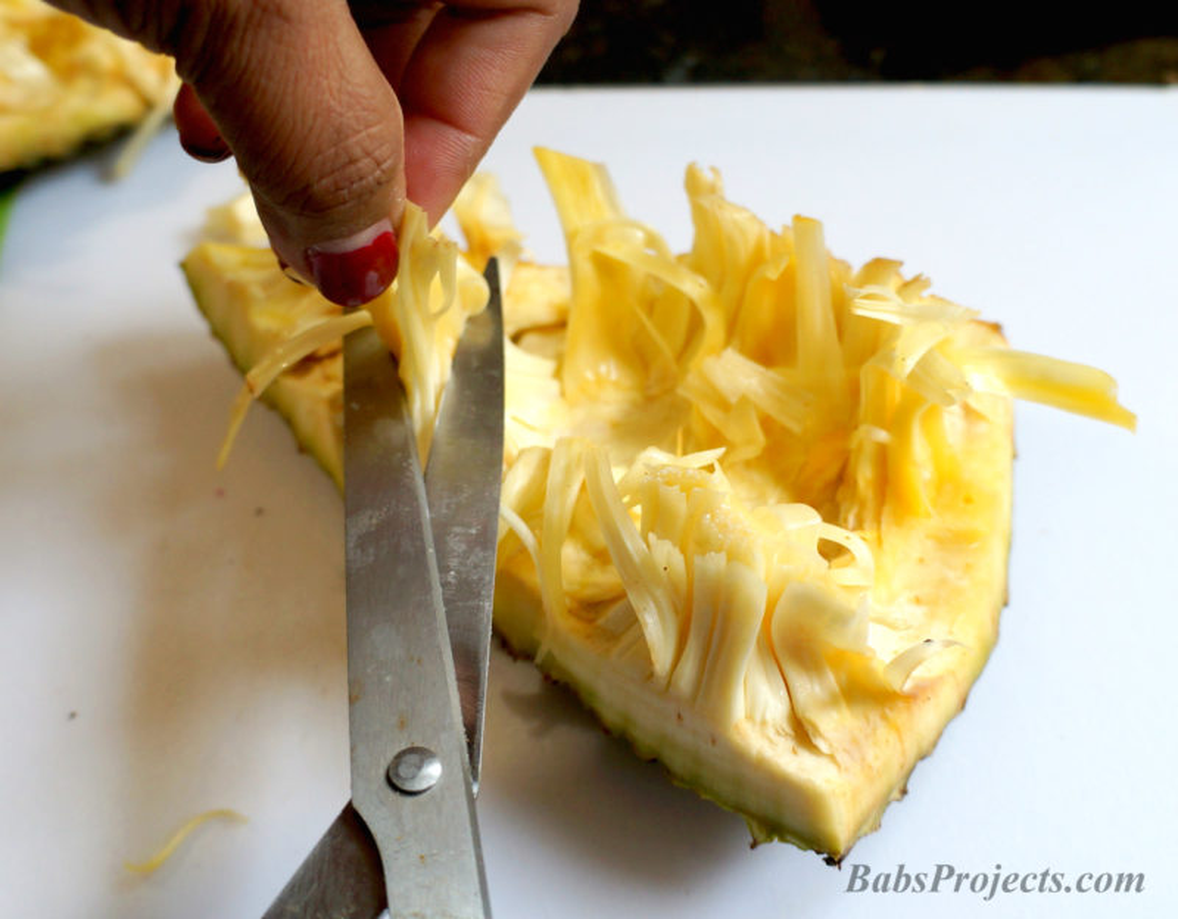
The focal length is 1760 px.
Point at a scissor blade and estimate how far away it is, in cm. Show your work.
Location: (470, 502)
Endpoints: (474, 790), (492, 259)
Size in pixels = √((492 − 474)² + (790 − 259)²) = 531 px
Physical size ≈ 9.1 cm
Distance from the camera = focal length × physical size / size in pixels = 1760 × 9.1 / 531 = 30.2 cm
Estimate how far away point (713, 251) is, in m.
0.328
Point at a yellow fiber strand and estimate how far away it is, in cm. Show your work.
Location: (180, 840)
Endpoints: (128, 871), (234, 810)
Size in pixels = √((234 − 128)² + (871 − 810)²) = 122 px
Physical size ≈ 2.0 cm
Distance from the camera = focal length × physical size / size in pixels = 1760 × 2.0 / 122 = 28.9 cm
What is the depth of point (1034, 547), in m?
0.336
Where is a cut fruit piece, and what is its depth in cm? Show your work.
Location: (731, 491)
Endpoints: (200, 248), (974, 675)
Size in pixels = √((974 − 200)² + (675 − 248)²) = 884 px
Physical size ≈ 15.0 cm
Distance from the camera = focal length × physical size / size in pixels = 1760 × 15.0 / 884 = 29.9 cm
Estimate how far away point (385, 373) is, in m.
0.319
